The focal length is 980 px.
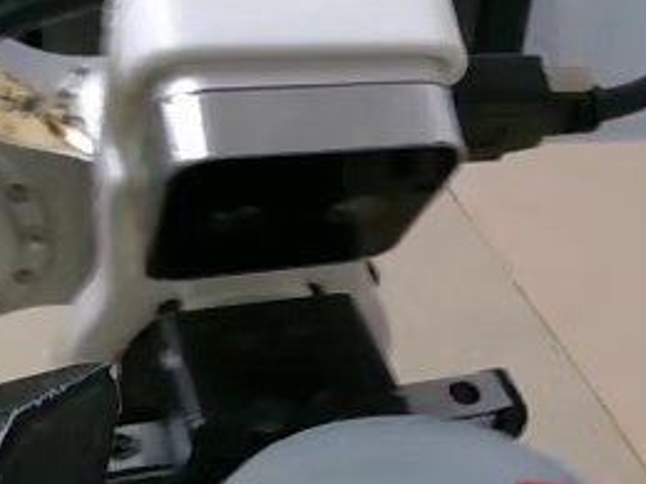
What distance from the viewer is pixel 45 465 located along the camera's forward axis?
7.9 cm

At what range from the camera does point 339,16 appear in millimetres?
133

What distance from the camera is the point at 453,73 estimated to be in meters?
0.138

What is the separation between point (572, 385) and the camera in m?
0.465

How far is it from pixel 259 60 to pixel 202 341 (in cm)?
5.6

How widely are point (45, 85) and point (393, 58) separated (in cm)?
10.5

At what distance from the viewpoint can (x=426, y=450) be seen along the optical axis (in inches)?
4.64

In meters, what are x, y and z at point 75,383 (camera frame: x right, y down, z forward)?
(-0.023, 0.013, 0.090)

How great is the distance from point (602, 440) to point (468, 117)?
12.56 inches

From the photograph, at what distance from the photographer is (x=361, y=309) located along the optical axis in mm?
185

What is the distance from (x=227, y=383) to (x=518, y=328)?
36.7 centimetres

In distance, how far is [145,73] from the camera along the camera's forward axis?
130mm

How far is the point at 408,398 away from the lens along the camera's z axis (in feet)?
0.562

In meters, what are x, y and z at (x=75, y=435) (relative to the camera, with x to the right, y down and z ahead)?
(-0.022, 0.018, 0.089)

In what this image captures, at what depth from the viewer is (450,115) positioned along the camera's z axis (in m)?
0.137

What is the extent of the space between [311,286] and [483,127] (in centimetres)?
5.0

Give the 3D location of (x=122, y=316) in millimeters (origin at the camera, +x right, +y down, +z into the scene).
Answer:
(-35, 13, 173)
